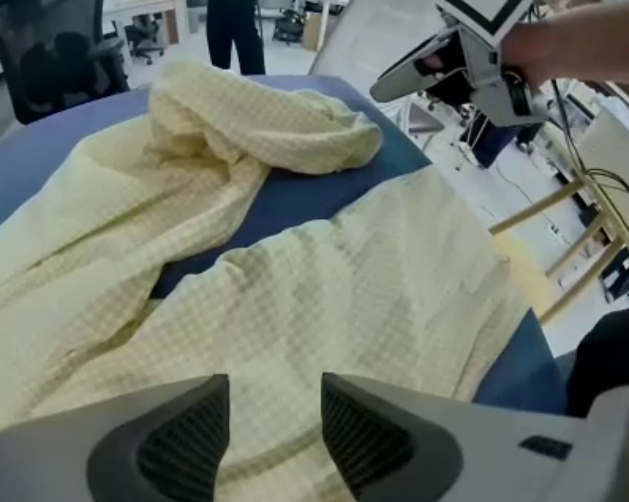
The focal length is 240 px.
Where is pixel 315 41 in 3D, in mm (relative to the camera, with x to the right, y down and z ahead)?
(115, -2774, 2622)

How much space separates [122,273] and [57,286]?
0.185 ft

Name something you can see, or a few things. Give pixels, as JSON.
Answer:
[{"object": "black office chair", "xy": [56, 26]}]

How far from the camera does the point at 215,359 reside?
0.110 meters

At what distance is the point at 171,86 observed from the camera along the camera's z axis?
128mm

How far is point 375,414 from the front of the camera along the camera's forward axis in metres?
0.073

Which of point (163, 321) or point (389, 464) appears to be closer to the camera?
point (389, 464)

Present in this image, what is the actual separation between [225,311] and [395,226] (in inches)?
5.98

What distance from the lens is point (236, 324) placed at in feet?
0.398

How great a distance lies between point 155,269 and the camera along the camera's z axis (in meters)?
0.120

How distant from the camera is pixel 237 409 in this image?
0.105 meters

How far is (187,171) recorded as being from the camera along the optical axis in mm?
179

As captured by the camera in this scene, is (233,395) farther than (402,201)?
No

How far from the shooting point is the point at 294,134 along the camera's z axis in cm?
17.6

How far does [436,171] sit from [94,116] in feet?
1.488

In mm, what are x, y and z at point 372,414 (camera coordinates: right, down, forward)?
(22, 57, 75)

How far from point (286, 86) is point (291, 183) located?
0.738 feet

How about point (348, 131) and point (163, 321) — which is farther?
point (348, 131)
